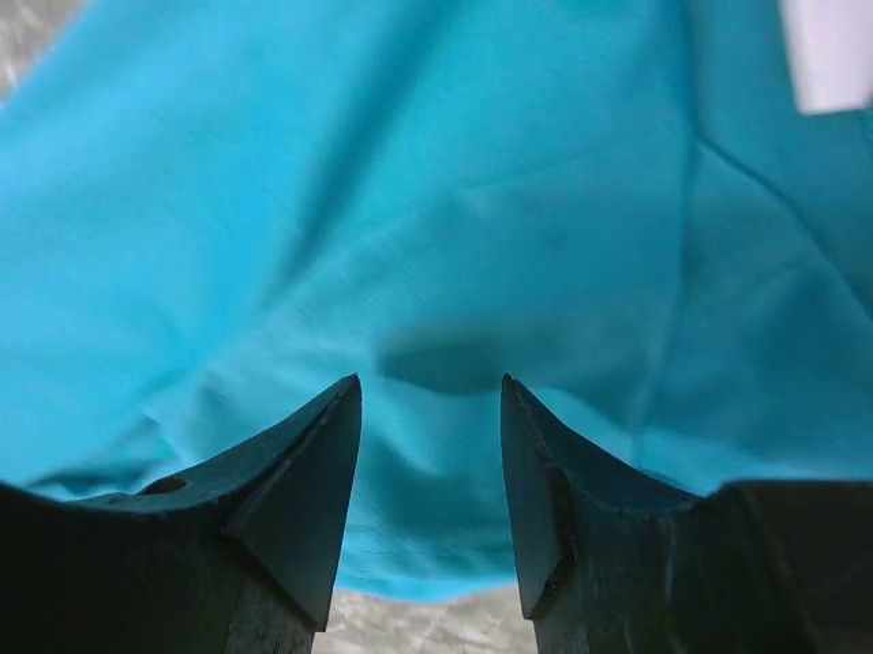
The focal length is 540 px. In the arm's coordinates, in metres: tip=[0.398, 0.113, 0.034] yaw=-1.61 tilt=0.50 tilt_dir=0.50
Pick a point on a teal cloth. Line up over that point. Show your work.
Teal cloth: at (268, 198)
Spot straight below the gripper: (448, 356)
Gap right in the picture ≈ -0.055 m
Gap up in the picture ≈ 0.046 m
Picture right, in the arm's axes = (cos(yaw), sin(yaw)) = (cos(-1.61), sin(-1.61)) = (-0.039, -0.999)
Picture up, in the arm's axes = (-sin(yaw), cos(yaw)) = (0.999, -0.039)
Move = gap right × picture right + gap up × picture up = -0.055 × (-0.039, -0.999) + 0.046 × (0.999, -0.039) = (0.048, 0.053) m
Goal = tip + move = (0.398, 0.113) + (0.048, 0.053) = (0.446, 0.166) m
Length of the move = √(0.048² + 0.053²) = 0.072 m
Lined up to begin with (within 0.02 m)? 0.072 ≥ 0.02, so no
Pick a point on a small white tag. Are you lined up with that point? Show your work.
Small white tag: at (828, 33)
Spot straight below the gripper: (448, 356)
Gap right in the picture ≈ 0.081 m
Gap up in the picture ≈ 0.087 m
Picture right, in the arm's axes = (cos(yaw), sin(yaw)) = (cos(-1.61), sin(-1.61)) = (-0.039, -0.999)
Picture up, in the arm's axes = (-sin(yaw), cos(yaw)) = (0.999, -0.039)
Move = gap right × picture right + gap up × picture up = 0.081 × (-0.039, -0.999) + 0.087 × (0.999, -0.039) = (0.084, -0.084) m
Goal = tip + move = (0.398, 0.113) + (0.084, -0.084) = (0.482, 0.029) m
Length of the move = √(0.084² + (-0.084)²) = 0.119 m
Lined up (within 0.02 m)? 0.119 ≥ 0.02, so no
